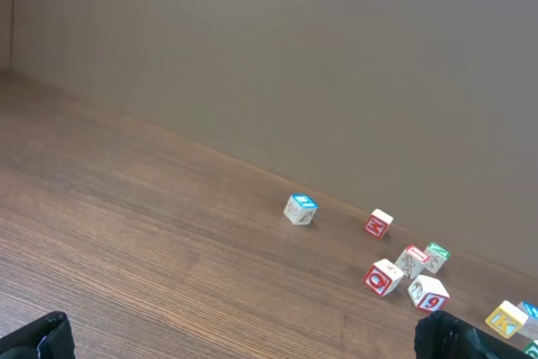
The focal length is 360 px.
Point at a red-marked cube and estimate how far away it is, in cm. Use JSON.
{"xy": [383, 277], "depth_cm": 42.5}
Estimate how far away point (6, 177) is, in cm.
38.4
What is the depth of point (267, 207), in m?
0.522
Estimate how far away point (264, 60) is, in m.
0.562
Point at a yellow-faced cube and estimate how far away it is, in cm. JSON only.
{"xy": [508, 318], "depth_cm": 43.7}
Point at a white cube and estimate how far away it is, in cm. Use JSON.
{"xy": [427, 292], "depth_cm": 42.3}
